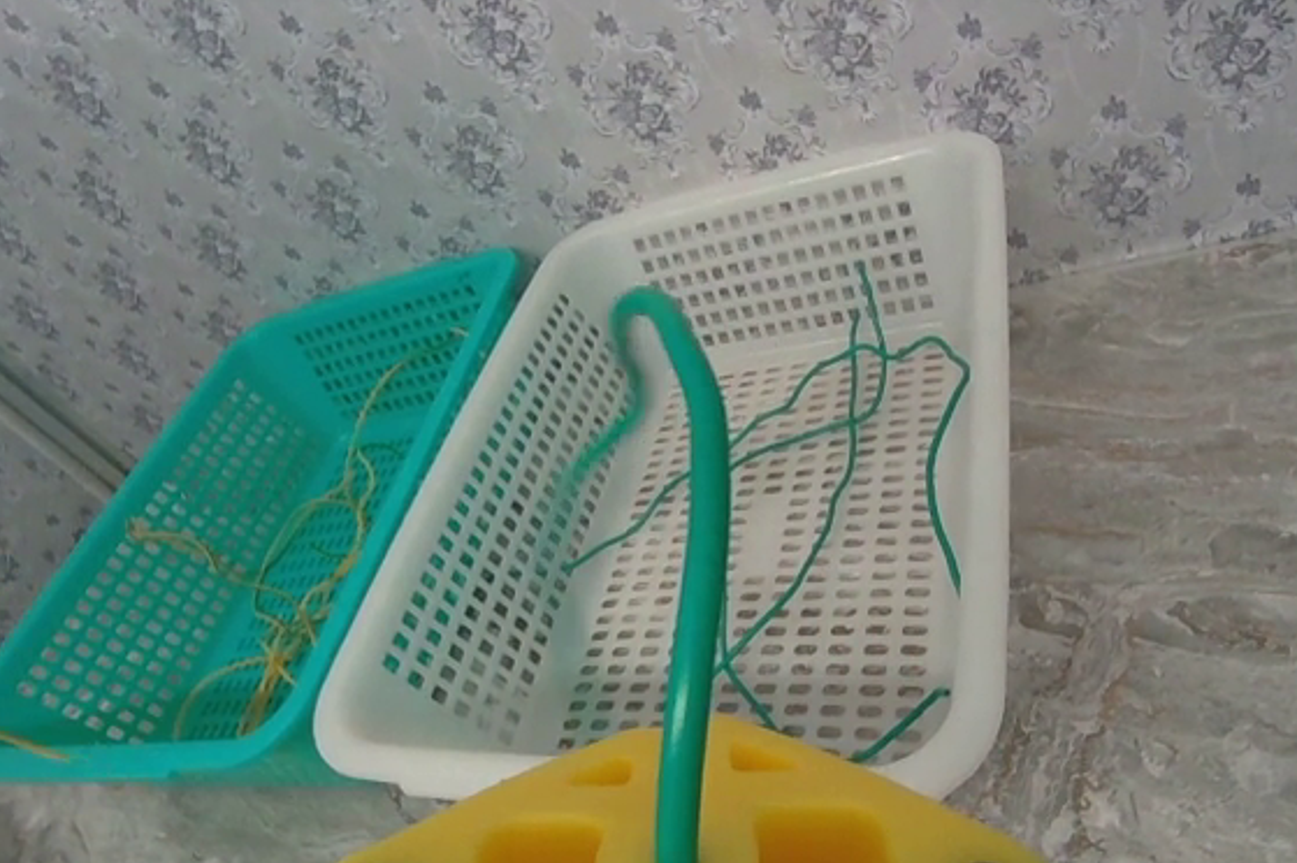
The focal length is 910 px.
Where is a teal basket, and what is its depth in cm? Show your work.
Location: (93, 678)
Edges: (118, 781), (512, 253)
Size in pixels = √((512 - 118)² + (781 - 253)²) = 659 px
Actual size ≈ 34.9 cm
Distance = focal length · actual size / size in pixels = 910 · 34.9 / 659 = 48.2 cm
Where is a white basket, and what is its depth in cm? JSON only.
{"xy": [486, 662], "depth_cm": 42.0}
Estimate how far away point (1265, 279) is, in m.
0.442
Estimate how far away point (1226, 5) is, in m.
0.412
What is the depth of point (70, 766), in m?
0.401
